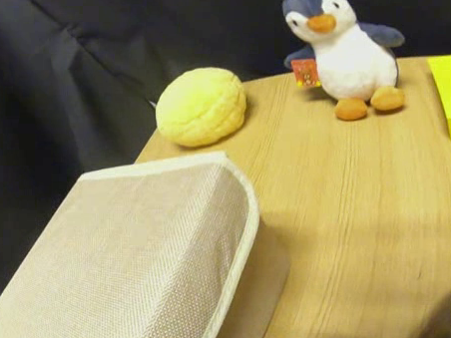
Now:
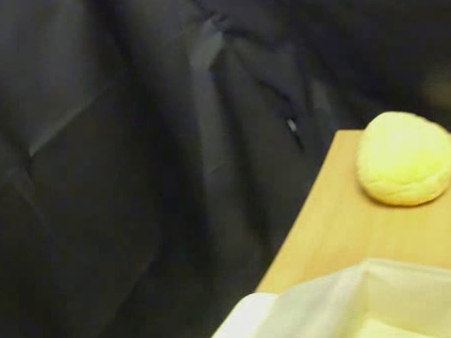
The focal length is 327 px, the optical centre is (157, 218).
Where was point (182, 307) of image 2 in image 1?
hidden
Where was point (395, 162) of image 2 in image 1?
[175, 106]
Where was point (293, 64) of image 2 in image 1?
[139, 54]
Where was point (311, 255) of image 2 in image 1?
hidden
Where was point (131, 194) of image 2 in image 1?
[7, 183]
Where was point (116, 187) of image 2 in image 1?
out of view
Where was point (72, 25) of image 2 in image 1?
out of view
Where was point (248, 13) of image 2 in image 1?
[92, 18]
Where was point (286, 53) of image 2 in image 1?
[131, 45]
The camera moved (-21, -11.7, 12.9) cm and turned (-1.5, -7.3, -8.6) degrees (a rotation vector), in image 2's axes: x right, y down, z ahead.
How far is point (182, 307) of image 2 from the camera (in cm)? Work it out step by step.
In image 1: hidden, so can't triangulate
Estimated depth ≈ 83.0 cm
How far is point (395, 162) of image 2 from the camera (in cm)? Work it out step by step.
In image 1: (175, 106)
Lens distortion: too large to triangulate
Estimated depth ≈ 37.7 cm
